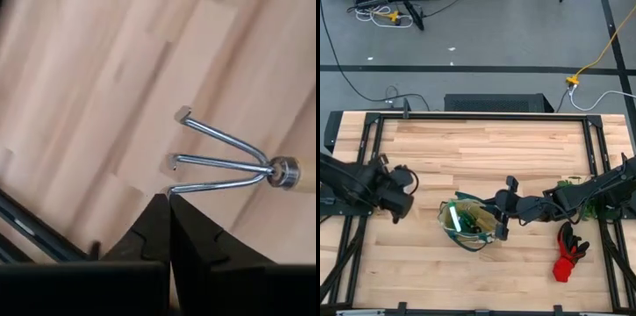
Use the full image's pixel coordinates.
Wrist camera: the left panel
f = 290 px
Q: the wooden-handled mini rake located at [281, 171] further than 7 centimetres from cam
A: yep
Q: Distance, pixel [165, 178] to the wooden-handled mini rake located at [281, 171]? Roughly is fine. Spell it out.
A: seventeen centimetres
Q: Is pixel [208, 253] nearer the camera than pixel [21, 22], or is it the reverse?
A: pixel [208, 253]
